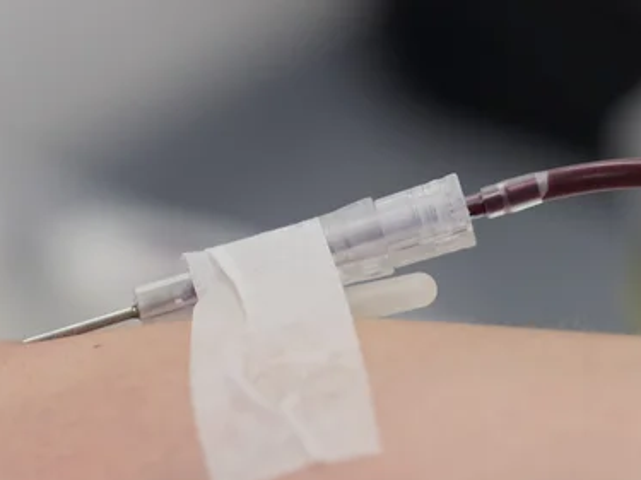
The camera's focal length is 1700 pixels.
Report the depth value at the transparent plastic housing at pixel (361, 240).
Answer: The transparent plastic housing at pixel (361, 240) has a depth from the camera of 8.8 inches.
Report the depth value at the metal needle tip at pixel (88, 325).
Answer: The metal needle tip at pixel (88, 325) has a depth from the camera of 9.1 inches.
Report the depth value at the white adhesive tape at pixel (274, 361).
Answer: The white adhesive tape at pixel (274, 361) has a depth from the camera of 8.2 inches.
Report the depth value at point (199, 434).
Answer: Point (199, 434) has a depth from the camera of 8.1 inches.
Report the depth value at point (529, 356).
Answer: Point (529, 356) has a depth from the camera of 8.6 inches.
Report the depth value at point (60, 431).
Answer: Point (60, 431) has a depth from the camera of 8.4 inches.
